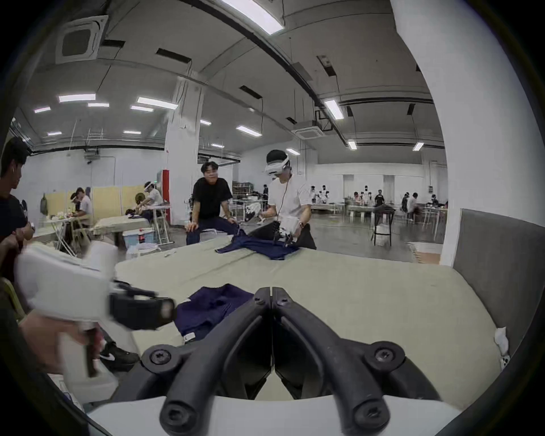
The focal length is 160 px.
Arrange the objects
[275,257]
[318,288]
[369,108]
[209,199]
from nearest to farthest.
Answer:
[318,288] < [275,257] < [209,199] < [369,108]

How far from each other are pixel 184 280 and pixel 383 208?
3097 millimetres

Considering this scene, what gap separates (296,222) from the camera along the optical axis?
106.6 centimetres

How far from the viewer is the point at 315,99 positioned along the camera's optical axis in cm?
358.6

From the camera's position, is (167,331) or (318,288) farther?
(318,288)

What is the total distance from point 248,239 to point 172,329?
1025 millimetres

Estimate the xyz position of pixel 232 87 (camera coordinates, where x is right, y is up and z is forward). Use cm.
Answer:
(-160.4, 522.1, 491.1)

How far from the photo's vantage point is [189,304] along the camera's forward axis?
403mm

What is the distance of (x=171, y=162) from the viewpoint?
386.5 cm

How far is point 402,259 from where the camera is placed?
6.413ft

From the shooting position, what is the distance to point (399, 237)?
3228mm

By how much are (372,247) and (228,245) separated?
2688 millimetres

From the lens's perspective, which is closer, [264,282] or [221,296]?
[221,296]

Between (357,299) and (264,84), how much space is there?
700.4cm

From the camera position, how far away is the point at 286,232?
1.055 m

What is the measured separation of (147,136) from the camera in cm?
631.7

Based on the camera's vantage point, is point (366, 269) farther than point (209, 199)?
No

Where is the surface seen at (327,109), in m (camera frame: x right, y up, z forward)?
(1.742, 3.437, 4.150)

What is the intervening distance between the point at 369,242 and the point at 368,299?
117.02 inches

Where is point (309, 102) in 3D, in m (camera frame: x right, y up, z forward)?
(1.667, 5.216, 5.920)

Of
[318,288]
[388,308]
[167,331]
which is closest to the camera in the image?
[167,331]

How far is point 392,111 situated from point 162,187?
1000.4cm

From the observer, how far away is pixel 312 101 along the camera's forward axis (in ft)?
19.197
